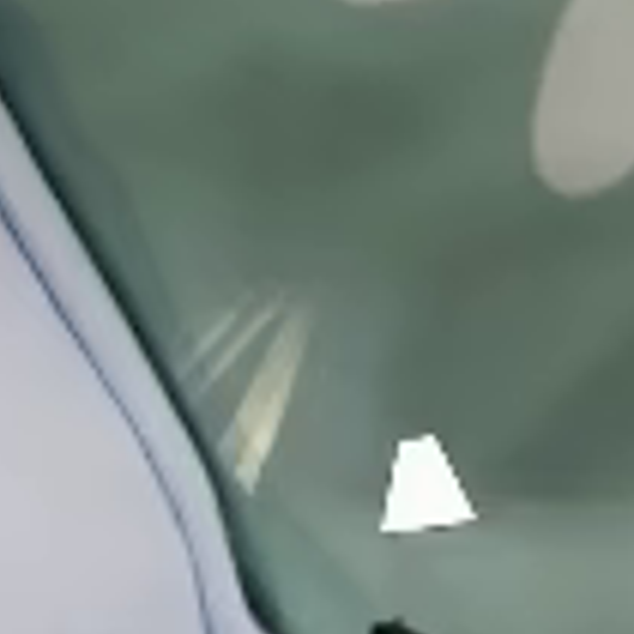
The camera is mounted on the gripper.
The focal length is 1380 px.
> What distance is point x=33, y=425 from the camera at (millimetres)?
181
> Work out how far point x=510, y=280 is from point x=208, y=202. (in millimetres)
33
> What's the camera's distance to point x=208, y=202 (millimetres)?
149
> What is the true 3D distance from point x=33, y=425 to point x=492, y=15 (millimetres)?
87
